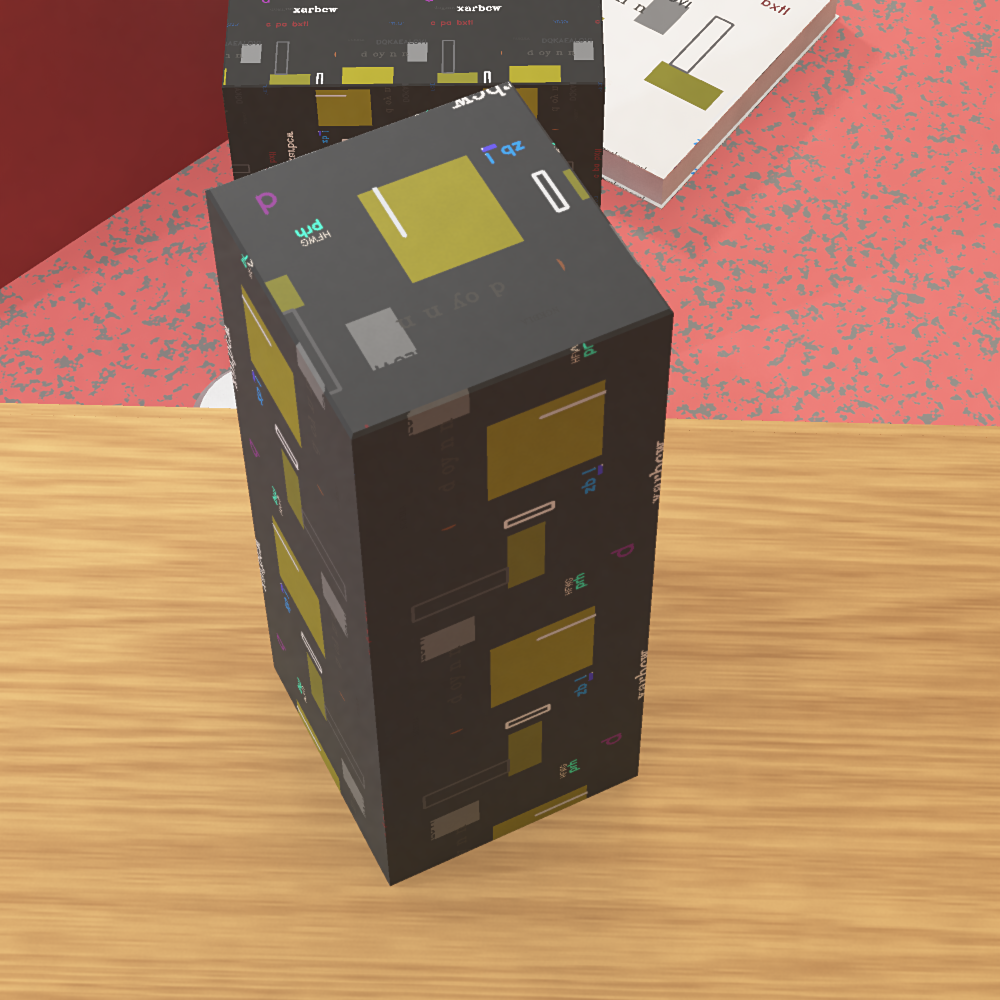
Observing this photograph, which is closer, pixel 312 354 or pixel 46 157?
pixel 312 354

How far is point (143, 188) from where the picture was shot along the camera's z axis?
131.4cm

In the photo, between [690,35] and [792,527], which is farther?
[690,35]

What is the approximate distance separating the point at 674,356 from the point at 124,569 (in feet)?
1.974

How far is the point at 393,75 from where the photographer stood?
107.7 centimetres

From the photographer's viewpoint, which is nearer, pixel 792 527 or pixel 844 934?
pixel 844 934

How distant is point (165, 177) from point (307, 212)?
32.47 inches

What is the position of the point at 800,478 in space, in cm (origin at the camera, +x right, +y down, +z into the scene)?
(8.3, -0.6, 70.5)

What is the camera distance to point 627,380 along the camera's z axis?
1.675 ft

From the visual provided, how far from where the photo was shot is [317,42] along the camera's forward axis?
1089mm

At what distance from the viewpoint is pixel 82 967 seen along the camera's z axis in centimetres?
61.9

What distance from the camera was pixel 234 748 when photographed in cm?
65.5

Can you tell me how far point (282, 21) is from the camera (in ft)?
3.597

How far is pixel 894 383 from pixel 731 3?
9.99 inches

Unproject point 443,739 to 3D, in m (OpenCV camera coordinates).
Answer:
(-0.013, 0.055, 0.587)

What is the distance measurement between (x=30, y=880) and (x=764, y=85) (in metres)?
0.826

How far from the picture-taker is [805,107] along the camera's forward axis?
1.352 meters
